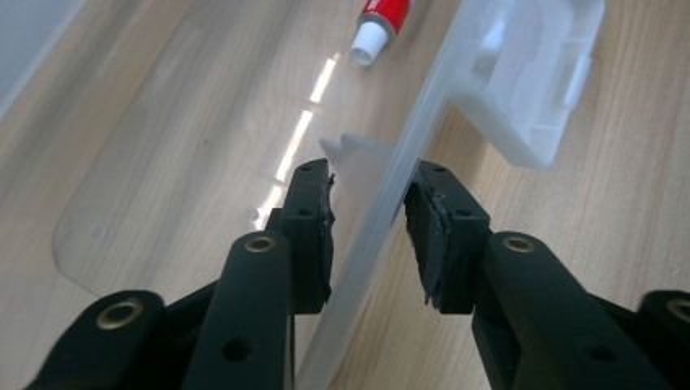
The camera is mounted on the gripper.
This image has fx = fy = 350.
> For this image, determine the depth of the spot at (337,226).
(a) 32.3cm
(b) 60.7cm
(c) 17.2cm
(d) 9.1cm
(c) 17.2cm
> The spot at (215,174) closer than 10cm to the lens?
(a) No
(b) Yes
(a) No
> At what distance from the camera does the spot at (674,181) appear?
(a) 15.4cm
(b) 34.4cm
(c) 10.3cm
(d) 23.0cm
(a) 15.4cm
